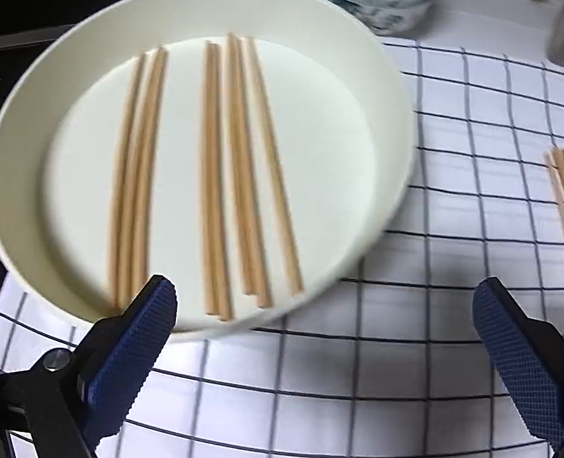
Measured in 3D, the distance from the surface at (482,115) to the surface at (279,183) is 205 mm.
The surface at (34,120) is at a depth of 259 mm.
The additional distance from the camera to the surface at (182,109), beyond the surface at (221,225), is 41 mm.
